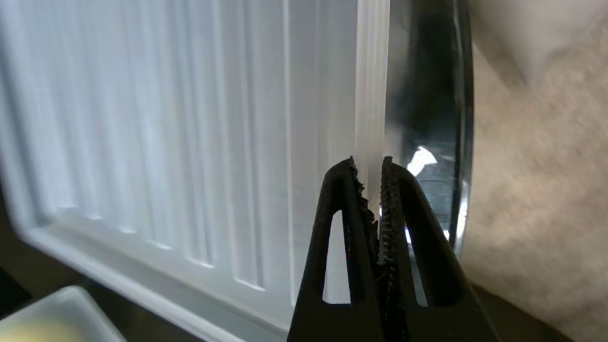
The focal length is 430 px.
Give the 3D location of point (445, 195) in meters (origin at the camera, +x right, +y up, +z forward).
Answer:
(0.075, -0.013, 0.223)

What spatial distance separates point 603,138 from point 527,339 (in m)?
0.288

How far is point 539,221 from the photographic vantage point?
0.609 metres

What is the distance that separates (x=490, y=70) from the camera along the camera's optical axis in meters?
0.577

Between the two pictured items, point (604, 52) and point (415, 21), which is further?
point (604, 52)

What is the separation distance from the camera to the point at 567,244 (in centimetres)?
60.5

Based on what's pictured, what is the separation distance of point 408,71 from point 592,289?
602 millimetres

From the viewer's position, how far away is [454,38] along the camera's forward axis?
0.200 meters

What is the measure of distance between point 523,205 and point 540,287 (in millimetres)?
140

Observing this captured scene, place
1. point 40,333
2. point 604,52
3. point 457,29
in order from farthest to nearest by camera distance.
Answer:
point 604,52 > point 40,333 > point 457,29

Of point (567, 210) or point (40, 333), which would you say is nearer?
point (40, 333)

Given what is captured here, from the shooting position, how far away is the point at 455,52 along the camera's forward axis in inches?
7.93

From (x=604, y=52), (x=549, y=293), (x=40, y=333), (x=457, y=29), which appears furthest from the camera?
(x=549, y=293)

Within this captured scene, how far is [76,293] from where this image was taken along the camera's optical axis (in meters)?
0.312

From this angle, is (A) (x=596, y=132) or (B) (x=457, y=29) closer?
(B) (x=457, y=29)

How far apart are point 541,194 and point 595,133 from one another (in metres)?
0.107

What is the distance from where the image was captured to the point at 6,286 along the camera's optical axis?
34.6 cm

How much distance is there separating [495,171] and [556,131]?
3.80 inches

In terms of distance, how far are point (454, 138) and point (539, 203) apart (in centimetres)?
47.6

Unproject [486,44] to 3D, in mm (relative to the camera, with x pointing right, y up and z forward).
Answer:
(246, 171, 569)

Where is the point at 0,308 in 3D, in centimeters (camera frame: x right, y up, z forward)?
(-24.8, -11.3, 35.5)

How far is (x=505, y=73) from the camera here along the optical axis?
0.571 meters

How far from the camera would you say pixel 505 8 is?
1.579 feet
